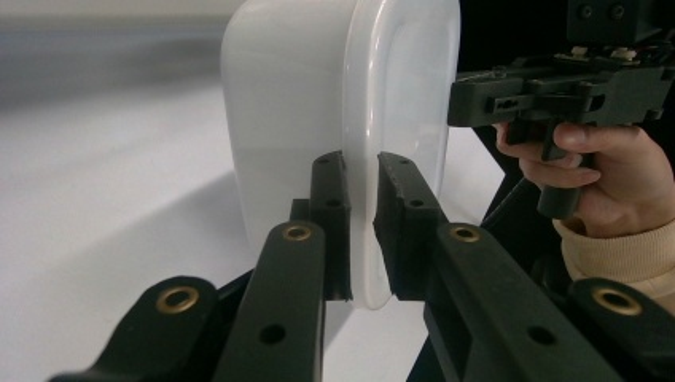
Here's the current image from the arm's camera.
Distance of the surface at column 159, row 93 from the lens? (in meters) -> 0.213m.
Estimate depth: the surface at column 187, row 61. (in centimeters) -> 23.7cm.
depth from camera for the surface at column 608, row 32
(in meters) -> 0.208m.
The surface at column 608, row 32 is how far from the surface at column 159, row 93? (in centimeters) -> 27.7cm.
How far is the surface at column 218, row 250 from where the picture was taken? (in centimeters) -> 19.4cm.
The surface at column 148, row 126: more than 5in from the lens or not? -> Yes.
